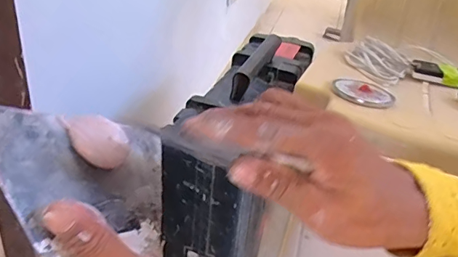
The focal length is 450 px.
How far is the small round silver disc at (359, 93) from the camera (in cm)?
67.9
